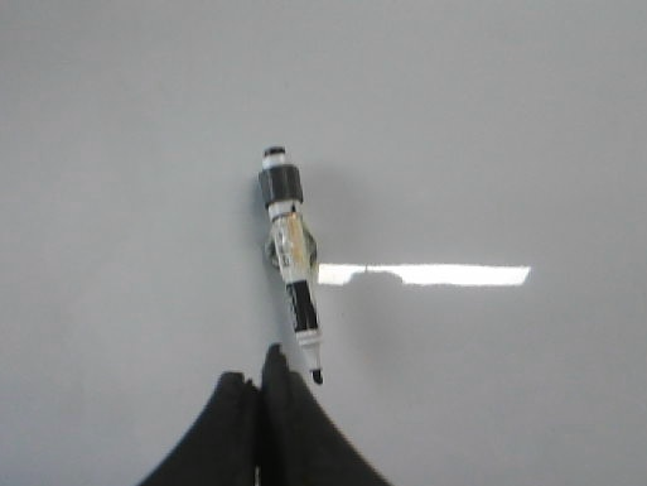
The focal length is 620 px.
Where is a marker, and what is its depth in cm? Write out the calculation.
Position in the image: (291, 243)
Endpoints: (269, 148), (322, 383)
Apparent span = √((322 - 269)² + (383 - 148)²) = 241 px
Physical span ≈ 13.9 cm
Depth = focal length · physical span / apparent span = 620 · 13.9 / 241 = 35.8 cm
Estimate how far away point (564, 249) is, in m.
0.366
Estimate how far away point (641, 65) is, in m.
0.373
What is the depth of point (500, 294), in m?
0.365
